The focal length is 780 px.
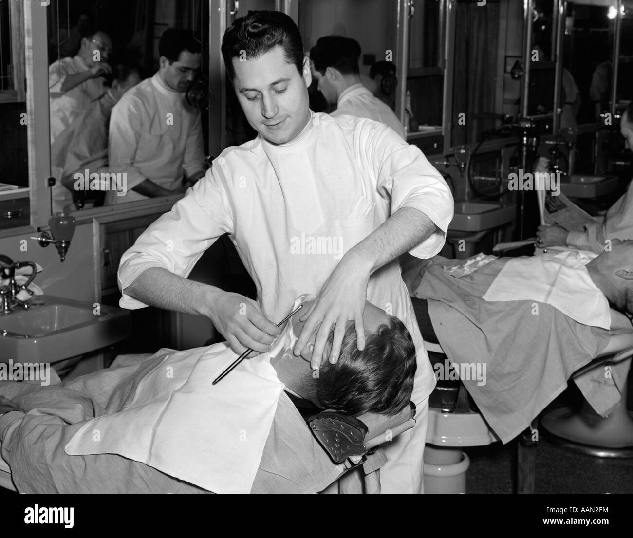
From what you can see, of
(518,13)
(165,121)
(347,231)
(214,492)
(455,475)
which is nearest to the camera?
(214,492)

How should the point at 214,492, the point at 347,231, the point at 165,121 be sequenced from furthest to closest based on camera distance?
the point at 165,121 → the point at 347,231 → the point at 214,492

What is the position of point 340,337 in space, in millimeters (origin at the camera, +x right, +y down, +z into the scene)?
(38, 110, 1248)

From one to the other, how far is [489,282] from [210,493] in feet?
4.84

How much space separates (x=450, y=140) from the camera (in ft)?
15.8

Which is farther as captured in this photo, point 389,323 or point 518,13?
point 518,13

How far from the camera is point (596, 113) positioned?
6379 millimetres

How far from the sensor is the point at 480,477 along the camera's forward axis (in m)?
2.86

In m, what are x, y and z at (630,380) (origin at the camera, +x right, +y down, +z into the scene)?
(1.55, 0.55, 3.86)

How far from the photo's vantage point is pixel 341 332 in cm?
125

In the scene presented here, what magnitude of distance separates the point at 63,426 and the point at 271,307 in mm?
519

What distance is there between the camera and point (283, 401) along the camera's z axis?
153 cm

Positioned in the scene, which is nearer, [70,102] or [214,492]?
[214,492]

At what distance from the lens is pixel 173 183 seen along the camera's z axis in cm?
312

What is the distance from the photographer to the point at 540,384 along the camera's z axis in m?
2.36

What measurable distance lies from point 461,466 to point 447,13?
3069 mm

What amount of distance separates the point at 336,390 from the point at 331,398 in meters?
0.02

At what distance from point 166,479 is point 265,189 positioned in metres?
0.66

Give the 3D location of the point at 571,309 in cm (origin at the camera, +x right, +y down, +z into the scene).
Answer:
(79, 13, 242)

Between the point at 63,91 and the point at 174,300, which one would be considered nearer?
the point at 174,300

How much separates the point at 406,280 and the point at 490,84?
2850mm

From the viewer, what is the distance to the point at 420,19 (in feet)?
14.4

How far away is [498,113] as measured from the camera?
210 inches
